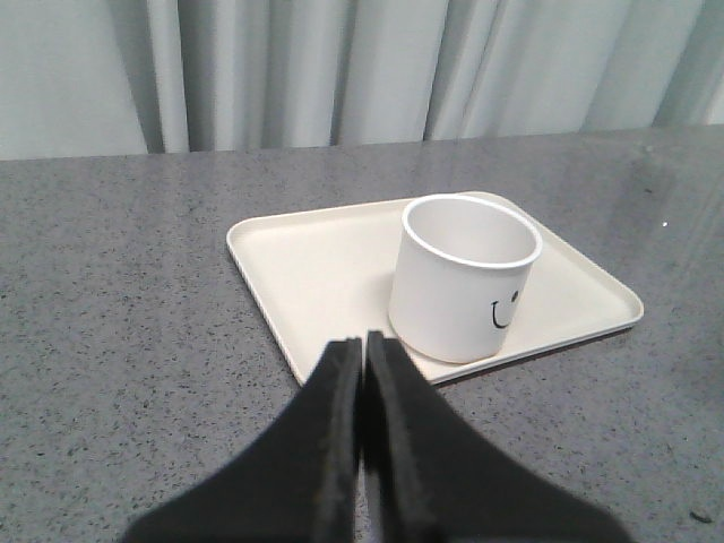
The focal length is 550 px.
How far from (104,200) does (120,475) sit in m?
0.291

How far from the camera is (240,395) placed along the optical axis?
0.333 meters

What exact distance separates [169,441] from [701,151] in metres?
0.886

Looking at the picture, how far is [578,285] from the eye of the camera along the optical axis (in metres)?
0.487

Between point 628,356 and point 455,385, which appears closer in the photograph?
point 455,385

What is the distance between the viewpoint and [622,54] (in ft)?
2.792

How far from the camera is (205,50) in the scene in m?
0.590

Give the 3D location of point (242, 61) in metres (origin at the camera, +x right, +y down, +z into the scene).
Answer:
(-0.131, -0.201, 0.605)

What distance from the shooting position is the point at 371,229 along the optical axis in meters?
0.519

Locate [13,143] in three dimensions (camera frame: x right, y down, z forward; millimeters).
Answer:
(-335, -99, 535)

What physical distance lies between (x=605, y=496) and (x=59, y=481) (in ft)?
0.938

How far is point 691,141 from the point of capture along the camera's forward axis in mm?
901

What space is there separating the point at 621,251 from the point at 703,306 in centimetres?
9.0

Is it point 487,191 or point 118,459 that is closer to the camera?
point 118,459

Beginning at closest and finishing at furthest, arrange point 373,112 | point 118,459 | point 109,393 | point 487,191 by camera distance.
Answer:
point 118,459, point 109,393, point 487,191, point 373,112

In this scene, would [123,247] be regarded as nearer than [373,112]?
Yes

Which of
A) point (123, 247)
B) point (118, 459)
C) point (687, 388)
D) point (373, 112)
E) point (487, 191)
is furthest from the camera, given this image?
point (373, 112)

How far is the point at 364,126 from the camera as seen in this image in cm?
72.2

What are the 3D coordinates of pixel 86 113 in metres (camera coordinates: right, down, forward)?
(-0.270, -0.130, 0.546)

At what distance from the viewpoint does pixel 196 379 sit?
33.8cm

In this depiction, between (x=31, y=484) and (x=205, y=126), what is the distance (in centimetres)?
44.6

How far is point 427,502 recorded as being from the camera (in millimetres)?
61

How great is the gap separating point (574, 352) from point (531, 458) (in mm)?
114
